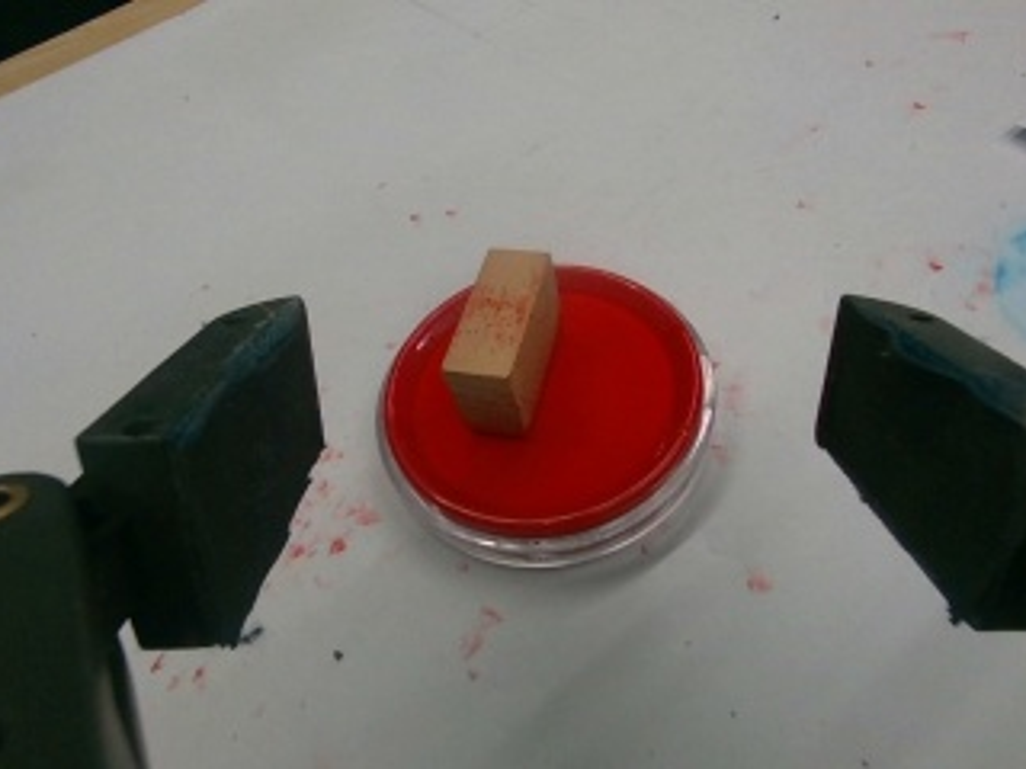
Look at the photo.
How long is the small wooden block located at 495,360, as best you can tell? Answer in a sentence.
The physical length of the small wooden block located at 495,360 comes to roughly 4.1 centimeters.
In this picture, how far from the camera is the small wooden block located at 495,360? Answer in a sentence.
Along the camera's viewing axis, the small wooden block located at 495,360 is 14.2 centimeters out.
Between the red paint dish located at 546,498 and the small wooden block located at 495,360, what's the distance? Answer in a sentence.
The red paint dish located at 546,498 and the small wooden block located at 495,360 sit about 3.2 centimeters from each other.
